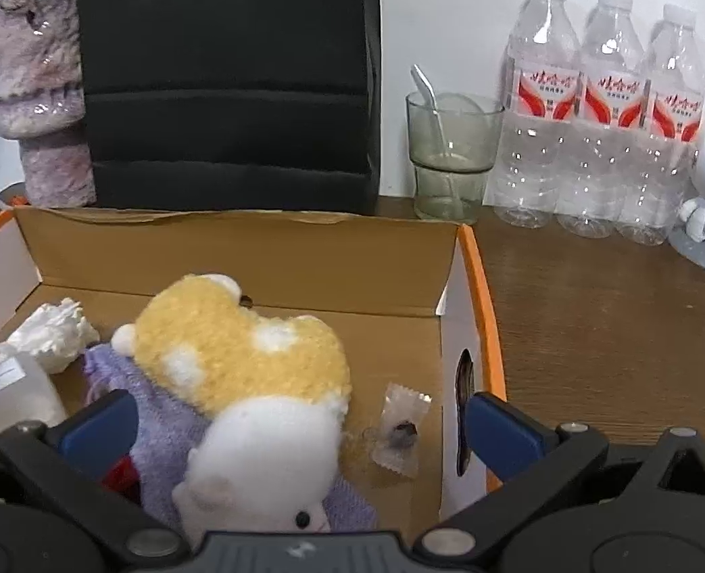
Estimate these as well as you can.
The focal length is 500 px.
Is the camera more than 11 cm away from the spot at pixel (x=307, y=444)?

Yes.

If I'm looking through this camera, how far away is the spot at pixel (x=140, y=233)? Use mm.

317 mm.

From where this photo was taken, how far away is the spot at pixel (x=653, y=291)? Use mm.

367 mm.

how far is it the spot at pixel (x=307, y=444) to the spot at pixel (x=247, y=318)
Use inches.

2.6 in.

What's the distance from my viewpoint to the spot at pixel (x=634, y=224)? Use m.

0.433 m.

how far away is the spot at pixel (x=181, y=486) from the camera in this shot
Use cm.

16.6 cm.

